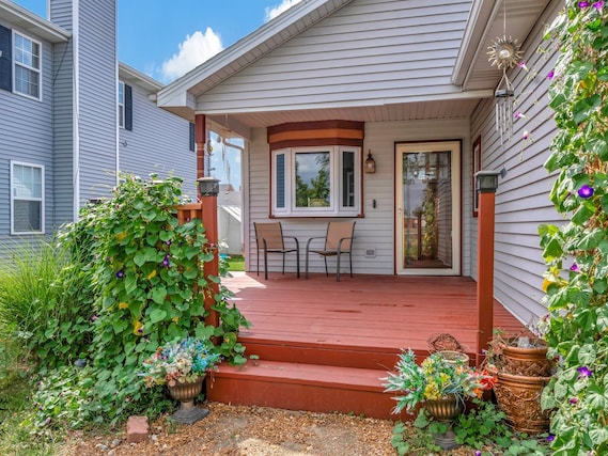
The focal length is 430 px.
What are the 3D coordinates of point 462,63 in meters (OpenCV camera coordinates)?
(1.44, -1.50, 3.97)

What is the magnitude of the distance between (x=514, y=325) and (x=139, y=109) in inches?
427

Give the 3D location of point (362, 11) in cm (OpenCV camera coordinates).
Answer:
(65, -241, 481)

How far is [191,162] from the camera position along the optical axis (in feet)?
45.7

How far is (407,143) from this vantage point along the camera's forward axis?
20.8 ft

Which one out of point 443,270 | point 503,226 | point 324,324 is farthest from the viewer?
point 443,270

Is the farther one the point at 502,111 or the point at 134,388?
the point at 502,111

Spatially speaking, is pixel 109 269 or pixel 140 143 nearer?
pixel 109 269

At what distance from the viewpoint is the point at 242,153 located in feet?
23.1

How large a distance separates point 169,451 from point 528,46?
376 cm

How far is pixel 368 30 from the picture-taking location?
15.7ft

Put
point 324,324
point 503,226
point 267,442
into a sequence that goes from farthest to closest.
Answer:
point 503,226
point 324,324
point 267,442

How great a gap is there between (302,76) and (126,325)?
11.1 feet

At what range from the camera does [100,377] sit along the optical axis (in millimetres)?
2877

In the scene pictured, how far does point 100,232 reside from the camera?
9.84ft

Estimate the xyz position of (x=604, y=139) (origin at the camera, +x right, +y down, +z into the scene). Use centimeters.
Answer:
(109, -32, 159)

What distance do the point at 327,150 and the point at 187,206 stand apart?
3.68 metres

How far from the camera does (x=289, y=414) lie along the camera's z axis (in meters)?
2.72

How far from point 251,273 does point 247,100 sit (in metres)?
2.75

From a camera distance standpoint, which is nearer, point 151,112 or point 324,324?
point 324,324

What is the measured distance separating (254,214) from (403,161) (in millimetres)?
2448

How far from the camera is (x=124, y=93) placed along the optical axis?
35.7 ft

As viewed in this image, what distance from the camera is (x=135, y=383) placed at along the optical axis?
2759 mm
